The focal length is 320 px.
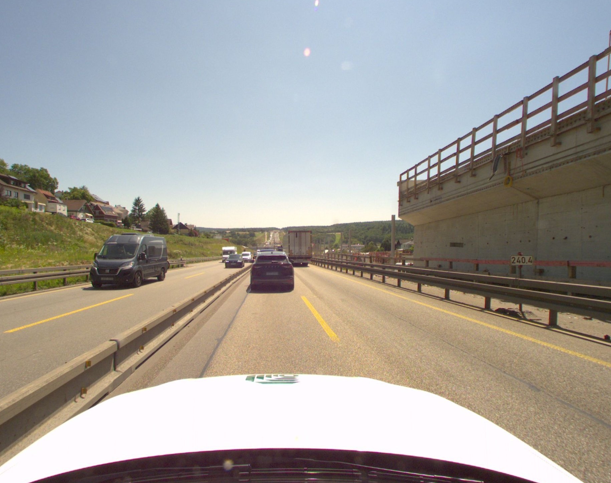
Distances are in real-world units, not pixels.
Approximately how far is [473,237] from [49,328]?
17033 millimetres

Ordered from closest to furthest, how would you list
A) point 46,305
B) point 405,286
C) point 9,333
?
point 9,333 < point 46,305 < point 405,286

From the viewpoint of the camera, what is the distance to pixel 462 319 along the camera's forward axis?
771 cm

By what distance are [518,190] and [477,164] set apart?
218 centimetres

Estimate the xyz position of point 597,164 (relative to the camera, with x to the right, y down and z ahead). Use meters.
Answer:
(7.79, -2.02, 9.88)

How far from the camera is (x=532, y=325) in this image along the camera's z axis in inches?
280

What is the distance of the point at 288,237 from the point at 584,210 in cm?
2726

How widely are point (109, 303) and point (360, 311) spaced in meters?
7.65

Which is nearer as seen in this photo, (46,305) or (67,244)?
(46,305)

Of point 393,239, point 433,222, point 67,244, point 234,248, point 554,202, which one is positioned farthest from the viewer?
point 234,248

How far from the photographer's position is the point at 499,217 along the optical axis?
14925mm

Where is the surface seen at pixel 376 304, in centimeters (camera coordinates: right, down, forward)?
(199, 183, 968)

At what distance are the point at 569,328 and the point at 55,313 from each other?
1172 cm

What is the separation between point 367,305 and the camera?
31.4 ft

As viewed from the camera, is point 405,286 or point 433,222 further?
point 433,222

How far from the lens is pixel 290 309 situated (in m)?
8.67

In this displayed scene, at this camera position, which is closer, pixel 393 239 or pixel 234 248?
pixel 393 239

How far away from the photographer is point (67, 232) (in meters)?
45.6

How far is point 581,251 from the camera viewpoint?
11.2 m

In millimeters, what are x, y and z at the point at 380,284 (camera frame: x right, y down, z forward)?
(3478, 2046, 16166)

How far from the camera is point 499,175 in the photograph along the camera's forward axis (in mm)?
13223

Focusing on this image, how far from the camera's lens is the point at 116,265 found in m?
13.6

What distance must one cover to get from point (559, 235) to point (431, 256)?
8.76 metres
